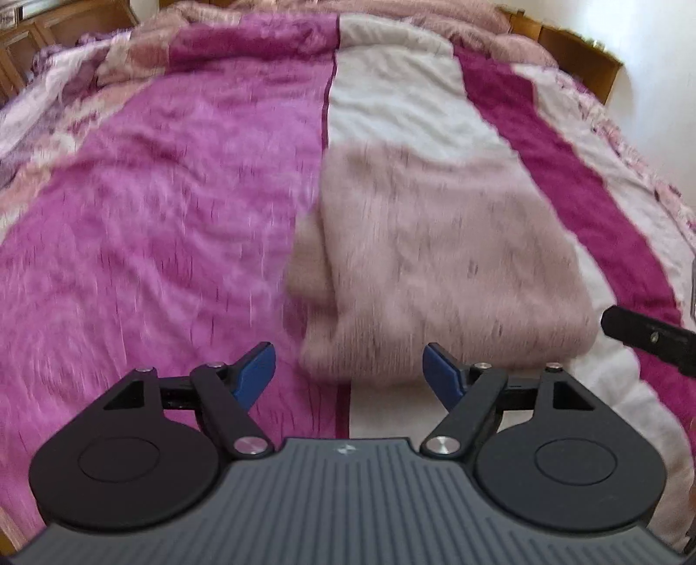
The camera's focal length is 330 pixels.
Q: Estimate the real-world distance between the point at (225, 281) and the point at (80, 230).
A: ~0.195 metres
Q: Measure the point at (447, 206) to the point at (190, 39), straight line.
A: ~0.697 metres
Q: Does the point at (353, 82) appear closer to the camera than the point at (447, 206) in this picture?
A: nope
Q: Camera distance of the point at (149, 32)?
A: ~0.649 metres
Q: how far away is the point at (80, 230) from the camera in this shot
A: ~0.255 metres
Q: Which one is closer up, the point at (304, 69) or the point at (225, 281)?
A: the point at (225, 281)
